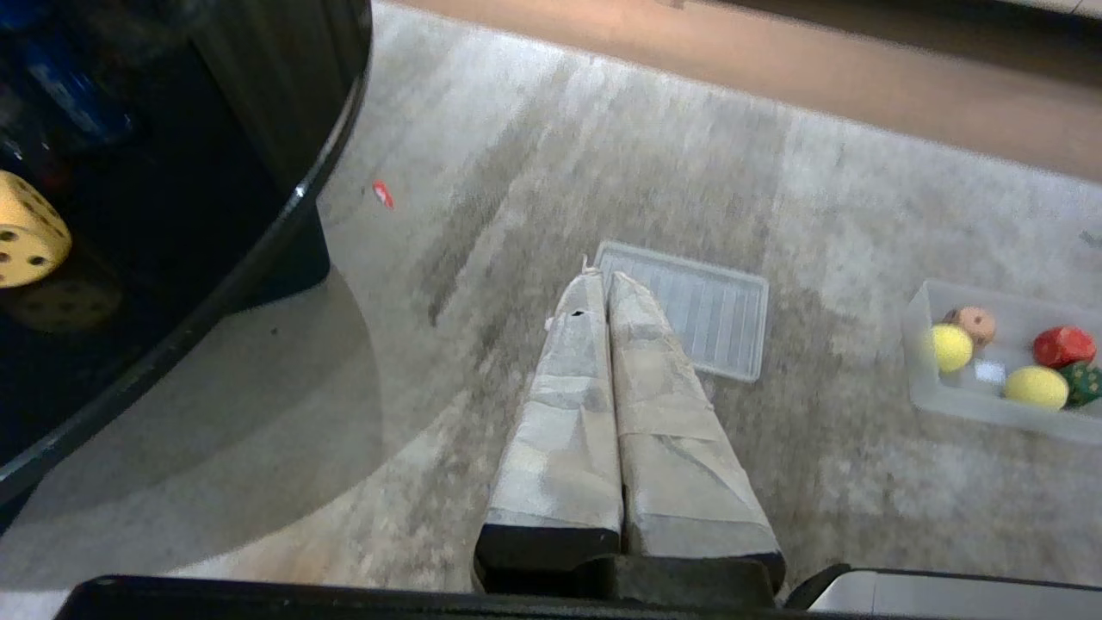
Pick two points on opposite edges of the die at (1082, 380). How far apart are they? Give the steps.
Actual size ≈ 5.6 cm
Edge pixels: (1078, 361), (1087, 403)
Size in the image = √((1087 - 1078)² + (403 - 361)²) = 43 px
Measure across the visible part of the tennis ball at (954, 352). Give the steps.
Actual size ≈ 6.1 cm
Edge pixels: (949, 325), (958, 369)
Size in the image = √((958 - 949)² + (369 - 325)²) = 45 px
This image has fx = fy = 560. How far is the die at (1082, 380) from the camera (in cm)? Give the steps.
Distance = focal length × actual size / size in the image = 560 × 5.6 / 43 = 72.9 cm
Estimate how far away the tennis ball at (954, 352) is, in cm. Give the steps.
Distance = focal length × actual size / size in the image = 560 × 6.1 / 45 = 75.9 cm
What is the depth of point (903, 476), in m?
0.722
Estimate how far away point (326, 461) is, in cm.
71.8
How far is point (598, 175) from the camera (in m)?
0.987
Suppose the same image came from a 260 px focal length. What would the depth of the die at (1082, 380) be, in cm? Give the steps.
Distance = focal length × actual size / size in the image = 260 × 5.6 / 43 = 33.9 cm
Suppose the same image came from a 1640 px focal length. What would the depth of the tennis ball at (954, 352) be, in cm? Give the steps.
Distance = focal length × actual size / size in the image = 1640 × 6.1 / 45 = 222.3 cm
